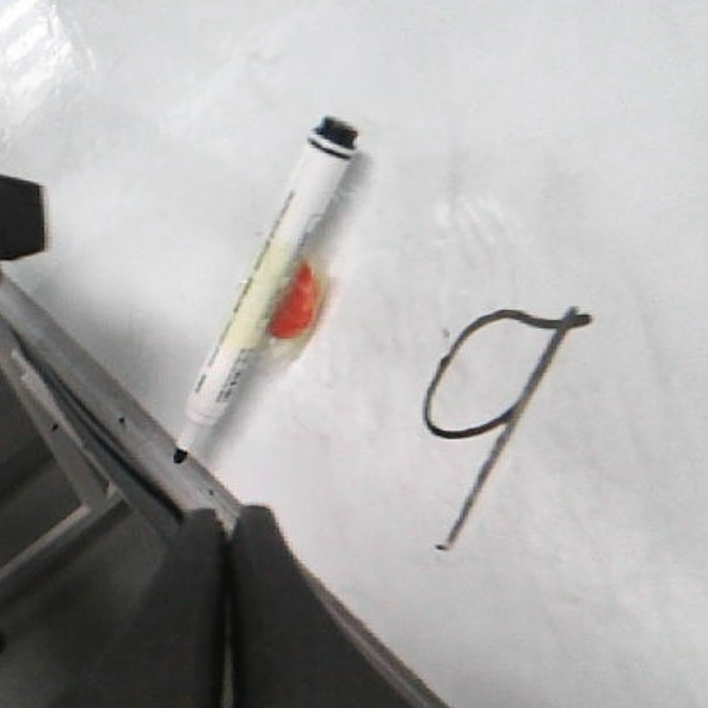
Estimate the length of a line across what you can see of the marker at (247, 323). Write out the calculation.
Physical span ≈ 13.5 cm
Opposite edges: (185, 458), (342, 122)
Span in pixels = √((342 - 185)² + (458 - 122)²) = 371 px
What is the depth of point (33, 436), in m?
1.41
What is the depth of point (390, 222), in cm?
27.2
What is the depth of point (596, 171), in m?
0.23
